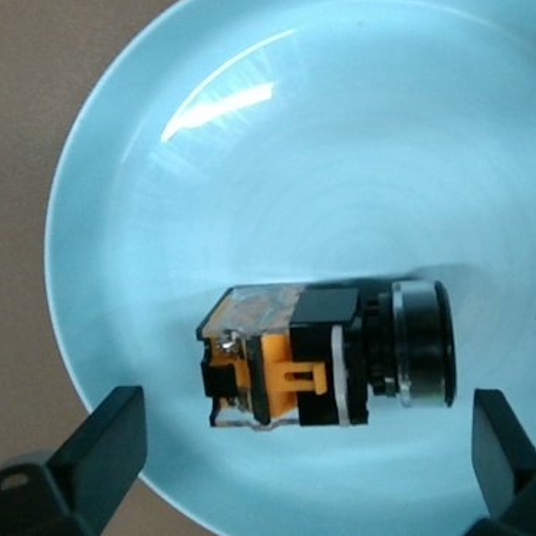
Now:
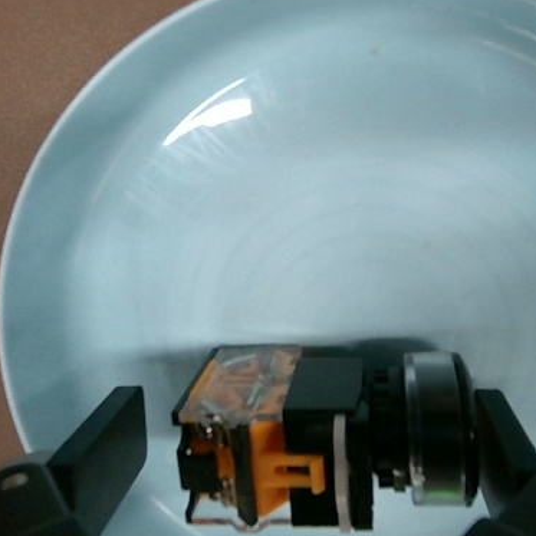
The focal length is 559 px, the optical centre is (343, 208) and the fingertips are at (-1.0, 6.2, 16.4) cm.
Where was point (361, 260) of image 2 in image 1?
[355, 207]
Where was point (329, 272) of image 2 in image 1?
[328, 218]
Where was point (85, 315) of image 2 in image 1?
[116, 270]
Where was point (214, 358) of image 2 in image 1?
[230, 294]
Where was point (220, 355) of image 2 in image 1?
[235, 292]
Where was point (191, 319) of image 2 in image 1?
[209, 266]
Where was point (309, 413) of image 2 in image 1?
[311, 326]
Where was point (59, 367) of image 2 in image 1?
[98, 309]
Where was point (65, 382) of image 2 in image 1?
[103, 322]
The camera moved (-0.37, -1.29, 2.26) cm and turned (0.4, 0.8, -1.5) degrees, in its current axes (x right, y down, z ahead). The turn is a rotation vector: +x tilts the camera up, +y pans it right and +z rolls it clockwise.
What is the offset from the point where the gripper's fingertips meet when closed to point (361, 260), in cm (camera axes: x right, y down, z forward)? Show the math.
Same point in image 1: (355, 207)
Lens distortion: small
Without the rotation = (355, 207) rotated by (-0.4, -0.8, 1.5) degrees = (347, 211)
Disparity in y = 211 - 260 = -49 px
Pixels from centre = 211 - 208 = 3 px
Depth = (focal length * move down - pixels from centre * move ahead) / disparity = (559 * (-1.29) - 3 * 2.26) / (-49) = (-721.11 - 6.78) / (-49) = -727.89 / (-49) = 14.9 cm
Right of the camera = (x - centre x) * depth / focal length = (361 - 343) * 14.9 / 559 = 0.5 cm
Down from the camera = (y - centre y) * depth / focal length = (260 - 208) * 14.9 / 559 = 1.4 cm
From the fingertips = (right, down, depth) - fingertips = (0.5, 1.4, 14.9) - (-1.0, 6.2, 16.4) = (1.5, -4.8, -1.5) cm
Between the fingers? no
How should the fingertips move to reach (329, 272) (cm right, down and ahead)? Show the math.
Same point in image 1: (328, 218)
Lens distortion: small
Without the rotation = (328, 218) rotated by (-0.4, -0.8, 1.5) degrees = (320, 221)
Disparity in y = 221 - 272 = -51 px
Pixels from centre = 221 - 208 = 13 px
Depth = (focal length * move down - pixels from centre * move ahead) / disparity = (559 * (-1.29) - 13 * 2.26) / (-51) = (-721.11 - 29.38) / (-51) = -750.49 / (-51) = 14.7 cm
Right of the camera = (x - centre x) * depth / focal length = (329 - 343) * 14.7 / 559 = -0.4 cm
Down from the camera = (y - centre y) * depth / focal length = (272 - 208) * 14.7 / 559 = 1.7 cm
From the fingertips = (right, down, depth) - fingertips = (-0.4, 1.7, 14.7) - (-1.0, 6.2, 16.4) = (0.6, -4.5, -1.7) cm
Between the fingers? no
